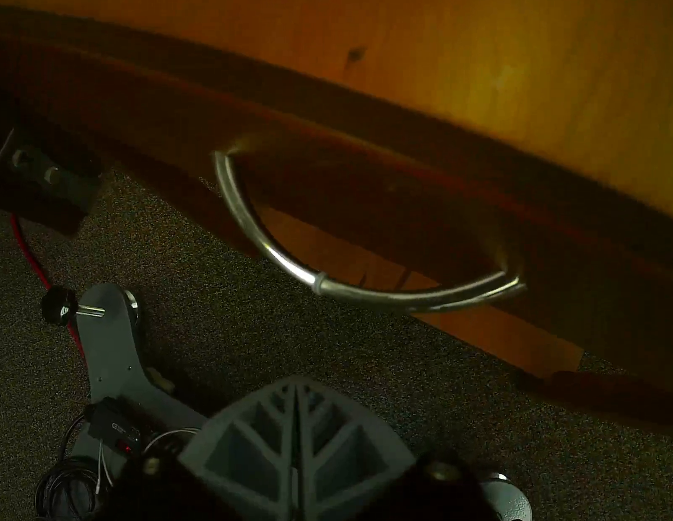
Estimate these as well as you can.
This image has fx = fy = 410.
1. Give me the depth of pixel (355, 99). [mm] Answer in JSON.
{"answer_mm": 70}
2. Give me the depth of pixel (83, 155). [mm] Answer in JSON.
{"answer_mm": 715}
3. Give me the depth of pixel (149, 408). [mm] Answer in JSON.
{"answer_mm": 576}
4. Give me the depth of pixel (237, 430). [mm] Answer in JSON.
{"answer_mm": 85}
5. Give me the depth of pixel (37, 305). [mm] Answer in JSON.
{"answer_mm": 743}
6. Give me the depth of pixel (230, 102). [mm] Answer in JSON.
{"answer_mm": 93}
